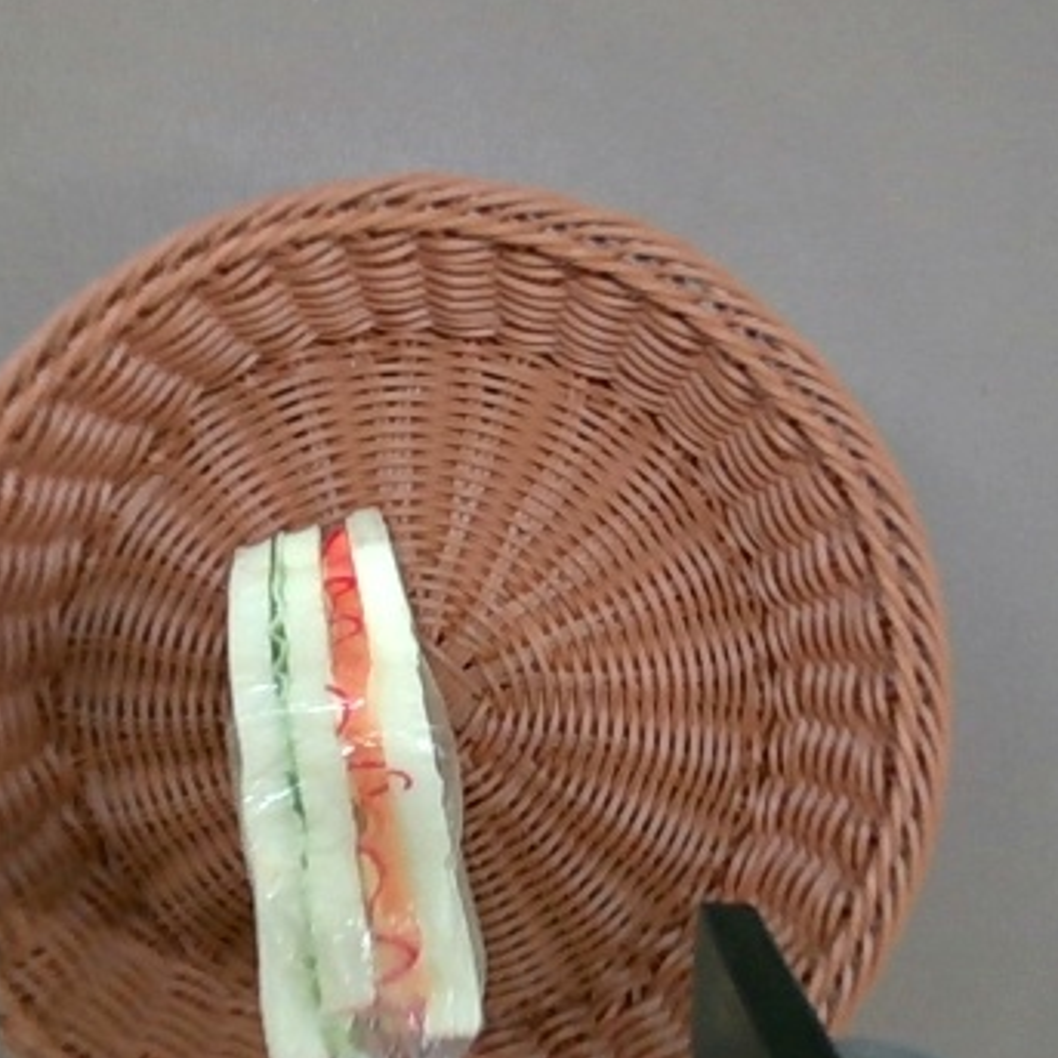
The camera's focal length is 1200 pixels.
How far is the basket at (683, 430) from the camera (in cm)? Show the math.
Real size ≈ 29.1 cm
Edge pixels: (16, 1054), (809, 349)
Size in the image = sqrt((809 - 16)^2 + (1054 - 349)^2) = 1061 px
Distance from the camera = focal length * real size / size in the image = 1200 * 29.1 / 1061 = 32.9 cm
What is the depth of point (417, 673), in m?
0.309
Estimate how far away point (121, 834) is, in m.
0.372
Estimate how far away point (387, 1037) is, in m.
0.259
